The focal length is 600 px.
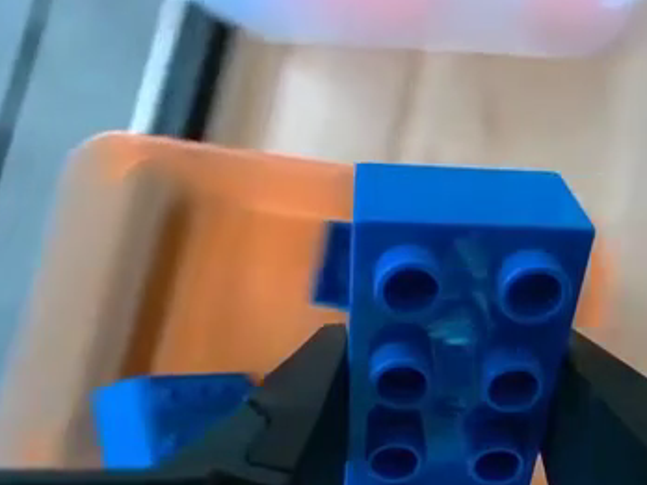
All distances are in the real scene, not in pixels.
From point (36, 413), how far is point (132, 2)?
1547mm

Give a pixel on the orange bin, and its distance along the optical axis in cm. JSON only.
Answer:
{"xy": [125, 285], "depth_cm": 25.9}

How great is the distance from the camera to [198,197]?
0.269 m

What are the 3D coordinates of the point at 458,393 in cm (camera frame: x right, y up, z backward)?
(2.0, -2.3, -8.9)

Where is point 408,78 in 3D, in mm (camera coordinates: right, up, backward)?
(36, 68, -250)

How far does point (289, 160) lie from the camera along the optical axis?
18.8cm

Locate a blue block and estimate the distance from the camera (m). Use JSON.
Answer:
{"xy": [462, 367], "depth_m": 0.086}

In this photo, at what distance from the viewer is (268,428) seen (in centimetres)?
6.8

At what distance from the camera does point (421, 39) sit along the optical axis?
0.240 m

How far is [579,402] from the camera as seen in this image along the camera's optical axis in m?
0.077

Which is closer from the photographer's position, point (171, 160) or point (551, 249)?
point (551, 249)

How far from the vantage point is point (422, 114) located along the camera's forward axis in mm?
244

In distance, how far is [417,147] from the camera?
24.3 centimetres

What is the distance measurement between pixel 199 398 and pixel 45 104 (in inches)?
64.09

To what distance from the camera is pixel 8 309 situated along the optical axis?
1.568 m

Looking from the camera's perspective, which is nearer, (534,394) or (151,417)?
(534,394)

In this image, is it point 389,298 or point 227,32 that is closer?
point 389,298

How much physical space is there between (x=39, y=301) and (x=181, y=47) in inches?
5.12

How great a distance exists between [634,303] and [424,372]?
0.149m
